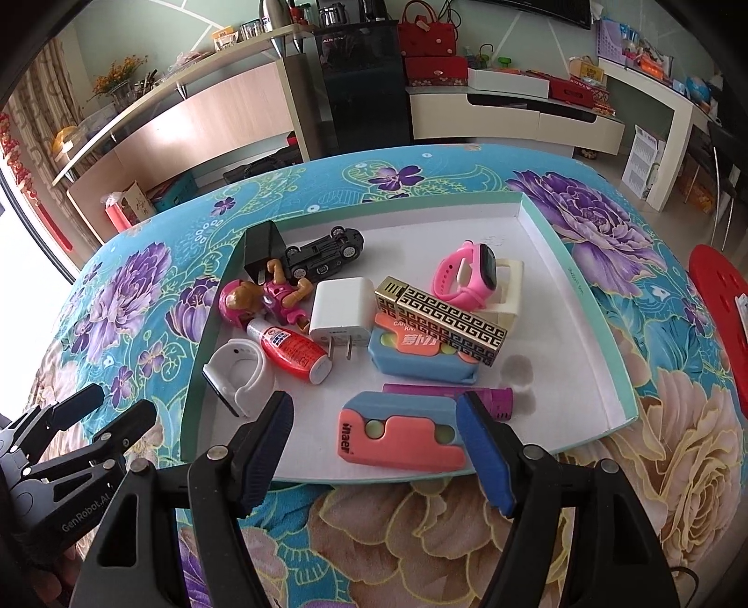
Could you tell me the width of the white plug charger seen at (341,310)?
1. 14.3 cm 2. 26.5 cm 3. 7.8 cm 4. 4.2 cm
4
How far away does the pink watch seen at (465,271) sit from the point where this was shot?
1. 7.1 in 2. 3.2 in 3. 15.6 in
1
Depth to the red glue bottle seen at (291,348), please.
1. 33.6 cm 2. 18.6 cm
2
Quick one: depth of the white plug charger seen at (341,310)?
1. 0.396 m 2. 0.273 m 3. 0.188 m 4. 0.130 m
3
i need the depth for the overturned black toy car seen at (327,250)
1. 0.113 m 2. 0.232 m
2
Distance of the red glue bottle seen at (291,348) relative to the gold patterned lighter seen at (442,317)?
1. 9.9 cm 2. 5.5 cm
1
